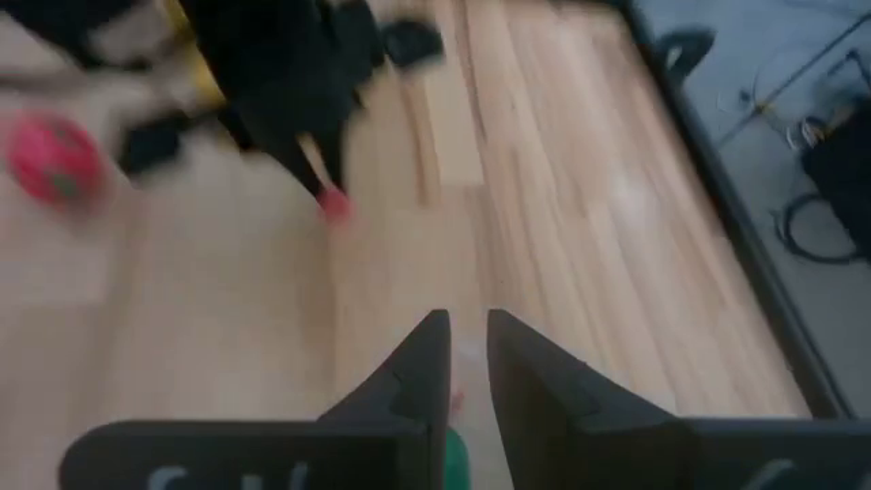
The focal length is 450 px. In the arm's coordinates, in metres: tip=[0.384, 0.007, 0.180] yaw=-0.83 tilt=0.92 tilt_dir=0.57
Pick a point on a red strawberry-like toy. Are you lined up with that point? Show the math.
Red strawberry-like toy: at (52, 155)
Spot straight below the gripper: (381, 437)
Gap right in the image ≈ -0.211 m
Gap up in the image ≈ 0.138 m
Image right, in the arm's axes = (cos(yaw), sin(yaw)) = (cos(-0.83), sin(-0.83)) = (0.675, -0.738)
Image up, in the arm's axes = (-sin(yaw), cos(yaw)) = (0.738, 0.675)
Move = gap right × image right + gap up × image up = -0.211 × (0.675, -0.738) + 0.138 × (0.738, 0.675) = (-0.041, 0.249) m
Goal = tip + move = (0.384, 0.007) + (-0.041, 0.249) = (0.343, 0.256) m
Length of the move = √((-0.041)² + 0.249²) = 0.252 m
Lined up (within 0.02 m)? 0.252 ≥ 0.02, so no
